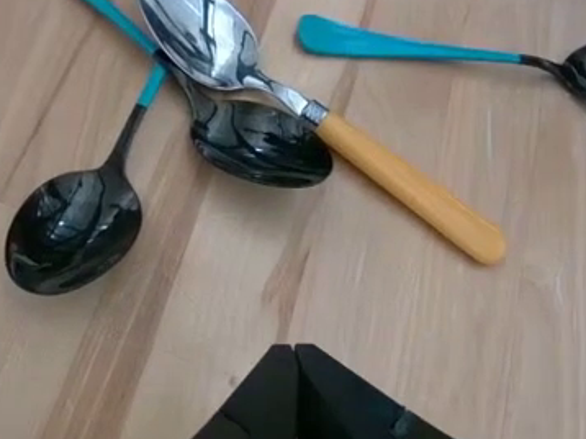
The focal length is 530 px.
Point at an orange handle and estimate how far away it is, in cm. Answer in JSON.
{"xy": [472, 231], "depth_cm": 22.2}
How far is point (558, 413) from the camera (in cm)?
21.2
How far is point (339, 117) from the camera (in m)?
0.230
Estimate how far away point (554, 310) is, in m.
0.225
